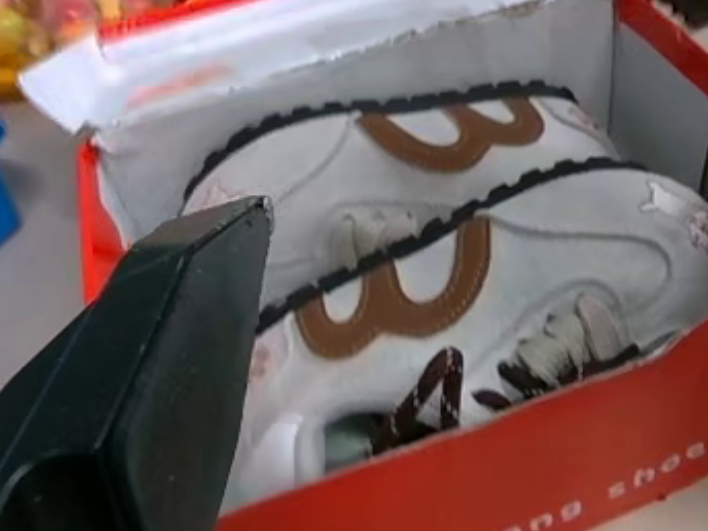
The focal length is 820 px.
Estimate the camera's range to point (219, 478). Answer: 8.4 cm
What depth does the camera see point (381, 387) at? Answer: 19.8 cm
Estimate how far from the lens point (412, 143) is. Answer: 24.4 cm
